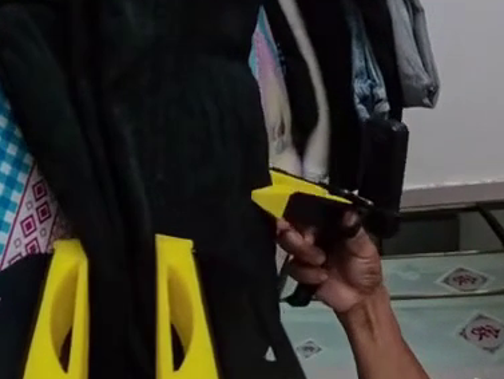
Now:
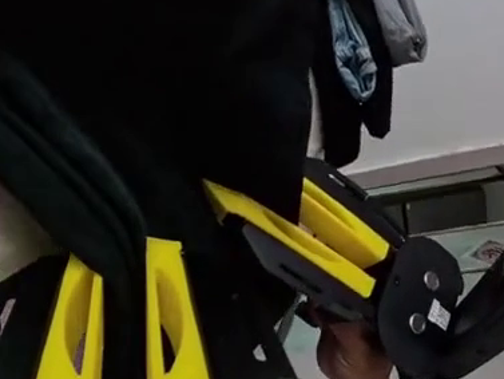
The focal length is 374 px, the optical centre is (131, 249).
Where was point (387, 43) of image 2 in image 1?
[402, 86]
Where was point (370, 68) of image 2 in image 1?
[384, 108]
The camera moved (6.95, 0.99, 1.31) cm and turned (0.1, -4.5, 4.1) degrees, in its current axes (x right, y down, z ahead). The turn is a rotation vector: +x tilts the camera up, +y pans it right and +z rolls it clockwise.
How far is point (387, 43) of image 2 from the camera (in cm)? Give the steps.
Same point in image 1: (402, 86)
Lens distortion: too large to triangulate
Estimated depth ≈ 40.5 cm
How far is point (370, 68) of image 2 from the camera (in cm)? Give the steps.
Same point in image 1: (384, 108)
Lens distortion: too large to triangulate
Estimated depth ≈ 43.5 cm
